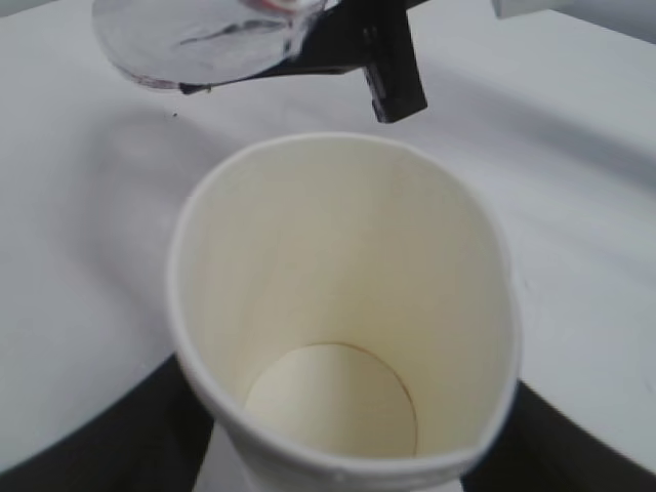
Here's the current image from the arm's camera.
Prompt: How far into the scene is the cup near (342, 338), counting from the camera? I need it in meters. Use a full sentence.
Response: From the lens, the cup near (342, 338) is about 0.175 meters away.

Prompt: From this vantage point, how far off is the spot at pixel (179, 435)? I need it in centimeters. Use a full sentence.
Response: Measured from the camera, the spot at pixel (179, 435) is 9.4 centimeters away.

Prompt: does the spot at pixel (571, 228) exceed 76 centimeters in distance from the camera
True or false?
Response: False

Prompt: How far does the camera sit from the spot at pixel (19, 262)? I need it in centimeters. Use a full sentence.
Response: Looking through the camera, the spot at pixel (19, 262) is about 26.0 centimeters away.

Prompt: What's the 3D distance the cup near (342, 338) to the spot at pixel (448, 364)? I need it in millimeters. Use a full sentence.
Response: The cup near (342, 338) and the spot at pixel (448, 364) sit about 54 millimeters from each other.

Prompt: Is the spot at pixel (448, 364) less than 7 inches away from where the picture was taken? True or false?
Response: True

